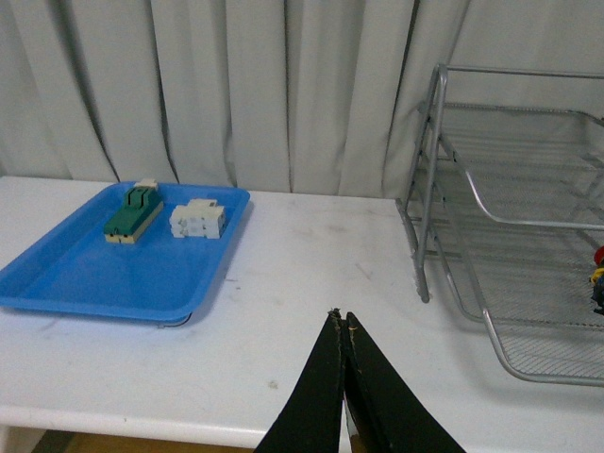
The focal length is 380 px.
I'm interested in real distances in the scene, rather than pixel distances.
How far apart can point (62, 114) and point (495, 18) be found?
28.16 inches

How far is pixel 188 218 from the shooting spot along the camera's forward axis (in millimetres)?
579

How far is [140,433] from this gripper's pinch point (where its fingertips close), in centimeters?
31.8

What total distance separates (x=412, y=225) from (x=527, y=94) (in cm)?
26.5

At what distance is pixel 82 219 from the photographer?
0.595 metres

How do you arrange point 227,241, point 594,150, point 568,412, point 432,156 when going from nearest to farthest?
point 568,412
point 432,156
point 227,241
point 594,150

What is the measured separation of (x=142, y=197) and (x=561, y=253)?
0.663 m

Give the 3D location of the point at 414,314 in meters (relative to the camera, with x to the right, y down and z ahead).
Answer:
(0.139, 0.101, 0.461)

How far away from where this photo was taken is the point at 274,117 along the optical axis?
63.4 cm

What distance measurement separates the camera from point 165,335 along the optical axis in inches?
16.67

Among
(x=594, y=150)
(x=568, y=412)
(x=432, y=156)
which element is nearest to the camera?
(x=568, y=412)

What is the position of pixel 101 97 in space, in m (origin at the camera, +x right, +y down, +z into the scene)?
(-0.343, -0.230, 0.640)

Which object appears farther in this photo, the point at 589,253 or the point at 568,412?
the point at 589,253

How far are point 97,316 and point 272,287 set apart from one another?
21.3 cm

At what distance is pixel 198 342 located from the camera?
0.417 meters

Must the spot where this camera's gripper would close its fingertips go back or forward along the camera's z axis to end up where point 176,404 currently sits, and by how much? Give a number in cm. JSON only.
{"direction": "forward", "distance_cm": 25.0}

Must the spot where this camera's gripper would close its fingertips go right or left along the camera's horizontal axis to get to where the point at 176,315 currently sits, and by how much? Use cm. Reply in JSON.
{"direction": "left", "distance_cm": 14.6}

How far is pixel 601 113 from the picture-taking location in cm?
58.9

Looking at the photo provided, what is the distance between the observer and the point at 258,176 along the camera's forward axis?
0.710m

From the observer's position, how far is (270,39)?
56.3cm

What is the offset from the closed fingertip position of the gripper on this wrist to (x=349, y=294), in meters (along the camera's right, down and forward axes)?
(0.054, 0.060, 0.390)

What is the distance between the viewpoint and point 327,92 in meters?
0.611

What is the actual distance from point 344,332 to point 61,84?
728 millimetres

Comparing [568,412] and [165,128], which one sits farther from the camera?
[165,128]

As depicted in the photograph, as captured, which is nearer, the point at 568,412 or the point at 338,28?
the point at 568,412

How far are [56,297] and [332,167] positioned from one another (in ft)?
1.552

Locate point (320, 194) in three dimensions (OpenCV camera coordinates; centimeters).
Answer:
(3.7, -7.2, 73.3)
